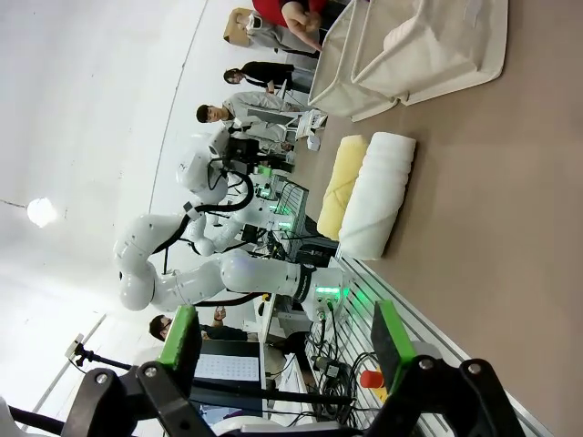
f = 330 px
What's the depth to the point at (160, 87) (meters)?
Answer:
4.77 metres
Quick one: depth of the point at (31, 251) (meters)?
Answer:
4.32 metres
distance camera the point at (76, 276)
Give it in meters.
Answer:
4.28 metres
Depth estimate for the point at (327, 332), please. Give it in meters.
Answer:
1.07 metres
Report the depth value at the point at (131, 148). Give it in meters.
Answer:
4.76 metres
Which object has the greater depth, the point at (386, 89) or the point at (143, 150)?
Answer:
The point at (143, 150)
